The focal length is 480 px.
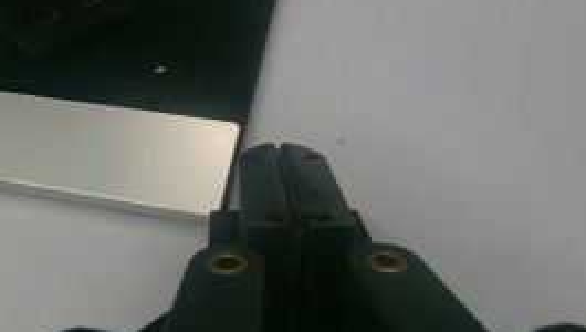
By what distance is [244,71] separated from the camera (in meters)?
0.149

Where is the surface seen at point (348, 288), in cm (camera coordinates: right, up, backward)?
(0.8, -1.8, -7.1)

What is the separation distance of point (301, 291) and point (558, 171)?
0.313ft

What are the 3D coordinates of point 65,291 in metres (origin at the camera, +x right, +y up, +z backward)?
(-0.055, -0.030, -0.111)

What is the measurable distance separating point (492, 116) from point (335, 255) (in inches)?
3.66

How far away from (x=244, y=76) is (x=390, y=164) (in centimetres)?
5.1

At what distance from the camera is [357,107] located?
0.147 metres

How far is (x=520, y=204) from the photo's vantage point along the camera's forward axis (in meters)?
0.132

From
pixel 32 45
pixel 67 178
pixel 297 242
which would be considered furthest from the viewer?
pixel 32 45

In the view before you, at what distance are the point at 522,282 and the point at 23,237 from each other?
12.4 cm

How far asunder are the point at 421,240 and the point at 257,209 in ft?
0.202

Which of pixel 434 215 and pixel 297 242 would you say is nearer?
pixel 297 242

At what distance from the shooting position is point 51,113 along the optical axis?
138 millimetres

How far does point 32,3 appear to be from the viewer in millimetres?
155

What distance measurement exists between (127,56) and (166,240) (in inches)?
2.60

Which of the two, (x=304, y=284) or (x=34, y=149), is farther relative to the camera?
(x=34, y=149)

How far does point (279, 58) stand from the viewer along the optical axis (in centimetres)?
15.5

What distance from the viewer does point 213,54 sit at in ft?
0.501

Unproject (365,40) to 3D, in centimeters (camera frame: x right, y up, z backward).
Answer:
(2.4, 4.2, -16.2)

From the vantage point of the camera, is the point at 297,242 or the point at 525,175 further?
the point at 525,175

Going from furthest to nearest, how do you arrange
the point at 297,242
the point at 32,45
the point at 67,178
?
the point at 32,45, the point at 67,178, the point at 297,242

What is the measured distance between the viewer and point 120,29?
0.514ft

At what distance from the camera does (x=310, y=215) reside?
7.6cm
